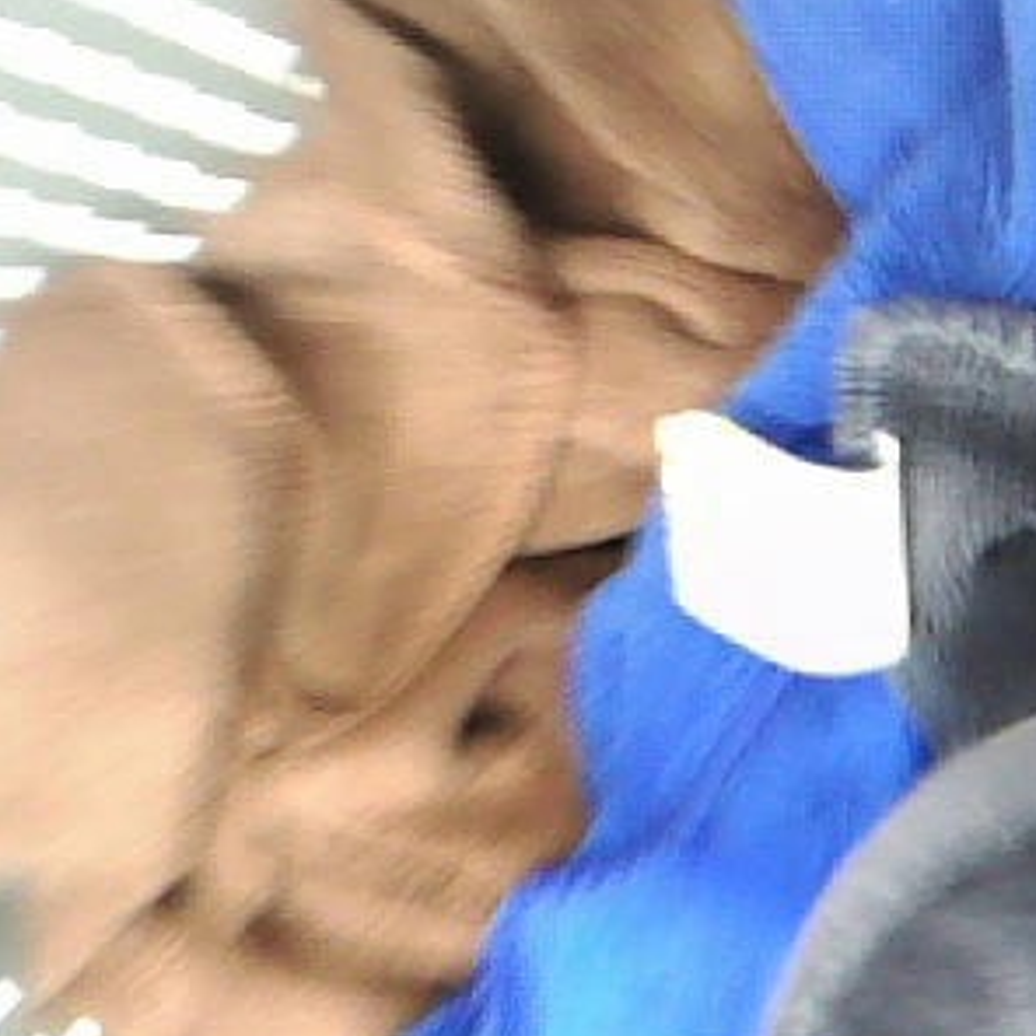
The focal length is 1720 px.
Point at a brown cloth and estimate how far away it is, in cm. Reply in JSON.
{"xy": [190, 659], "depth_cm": 22.4}
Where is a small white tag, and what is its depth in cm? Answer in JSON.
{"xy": [789, 558], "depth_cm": 18.6}
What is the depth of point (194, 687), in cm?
22.6
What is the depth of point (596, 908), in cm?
23.1
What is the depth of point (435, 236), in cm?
19.7
